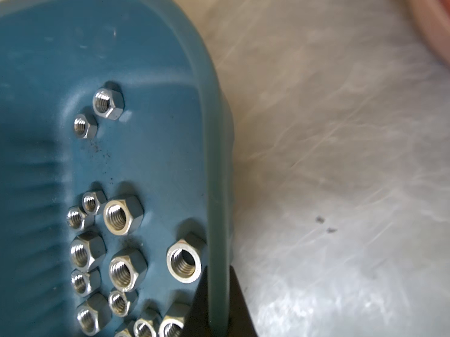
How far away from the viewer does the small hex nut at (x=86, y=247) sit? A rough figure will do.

15 centimetres

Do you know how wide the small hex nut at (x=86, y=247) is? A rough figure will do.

3 centimetres

